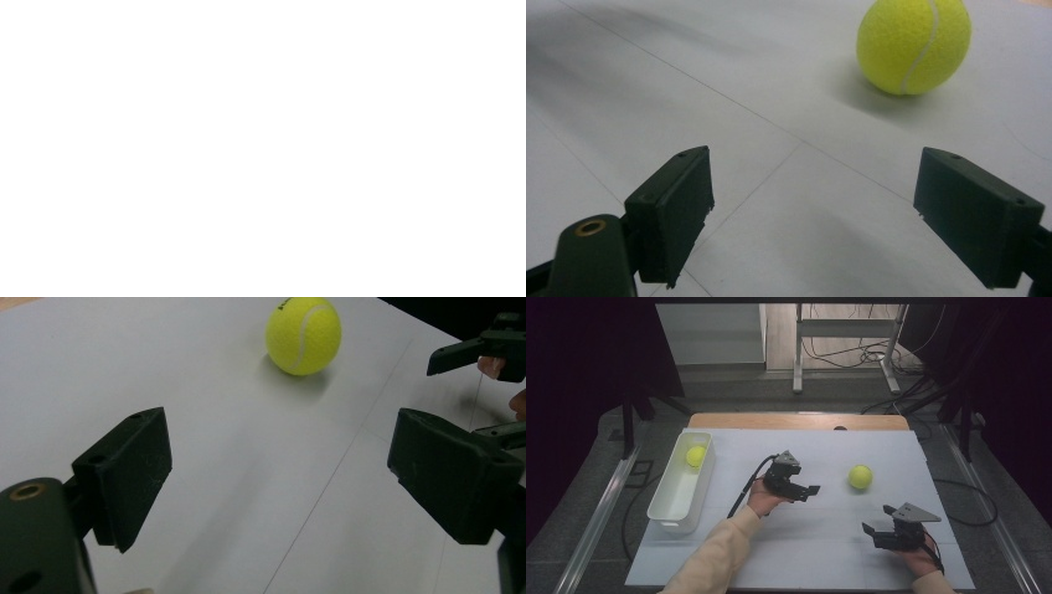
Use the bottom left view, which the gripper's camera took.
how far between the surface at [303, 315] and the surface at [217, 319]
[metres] 0.111 m.
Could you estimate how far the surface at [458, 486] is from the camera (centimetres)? 6.3 cm.
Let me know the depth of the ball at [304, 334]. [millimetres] 209 mm.
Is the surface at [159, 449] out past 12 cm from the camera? Nope.
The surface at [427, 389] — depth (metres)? 0.294 m.
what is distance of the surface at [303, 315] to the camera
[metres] 0.208 m.
